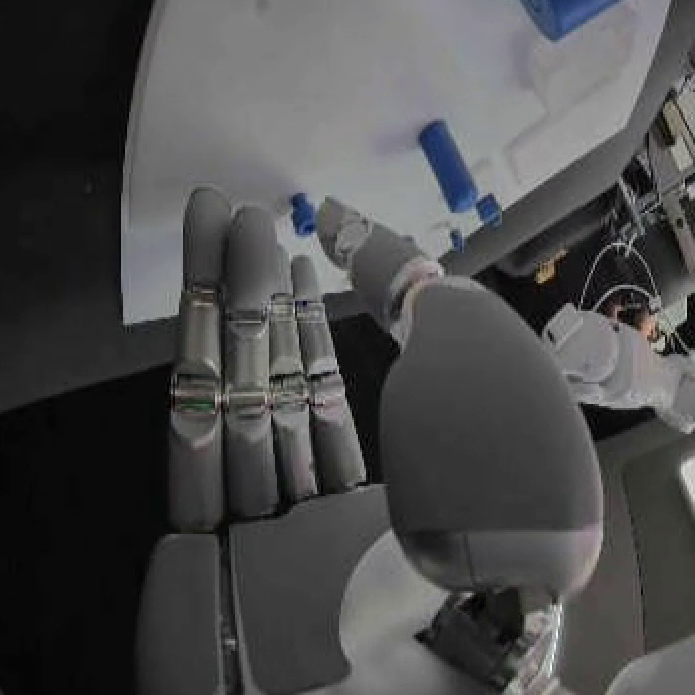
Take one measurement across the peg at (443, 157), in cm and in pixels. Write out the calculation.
Real size ≈ 4.2 cm
Edges: (428, 123), (468, 211)
Apparent size = √((468 − 428)² + (211 − 123)²) = 97 px
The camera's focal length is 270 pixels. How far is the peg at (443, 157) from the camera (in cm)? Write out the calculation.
Distance from the camera = focal length × real size ÷ apparent size = 270 × 4.2 ÷ 97 = 11.7 cm
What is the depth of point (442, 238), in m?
0.330
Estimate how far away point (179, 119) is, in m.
0.068
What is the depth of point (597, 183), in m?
0.425
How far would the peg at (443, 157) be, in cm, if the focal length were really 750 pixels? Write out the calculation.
Distance from the camera = focal length × real size ÷ apparent size = 750 × 4.2 ÷ 97 = 32.5 cm
